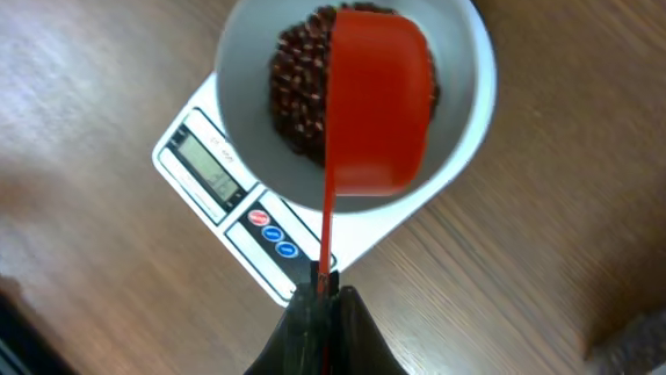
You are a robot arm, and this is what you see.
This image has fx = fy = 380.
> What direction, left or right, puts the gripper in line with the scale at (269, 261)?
Left
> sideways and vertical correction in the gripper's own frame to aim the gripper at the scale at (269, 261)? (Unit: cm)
Left: 4.5 cm; down: 9.9 cm
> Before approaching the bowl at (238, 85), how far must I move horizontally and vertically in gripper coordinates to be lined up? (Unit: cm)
Left: 4.8 cm; up: 3.0 cm
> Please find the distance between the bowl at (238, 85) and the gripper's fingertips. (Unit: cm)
12.8 cm
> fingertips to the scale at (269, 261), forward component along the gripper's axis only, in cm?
14.0 cm
